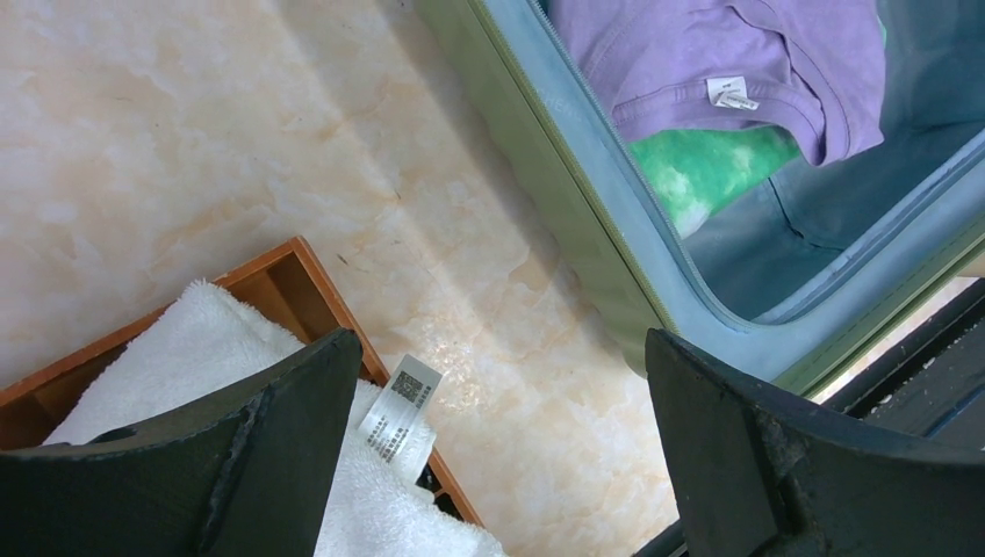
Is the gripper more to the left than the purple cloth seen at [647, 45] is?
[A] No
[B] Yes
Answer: B
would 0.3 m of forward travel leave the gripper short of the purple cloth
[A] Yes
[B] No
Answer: B
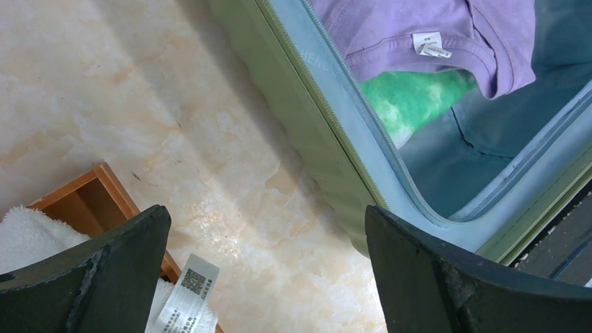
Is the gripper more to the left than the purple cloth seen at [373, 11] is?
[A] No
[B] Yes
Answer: B
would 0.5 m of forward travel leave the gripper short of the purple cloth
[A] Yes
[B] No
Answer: B
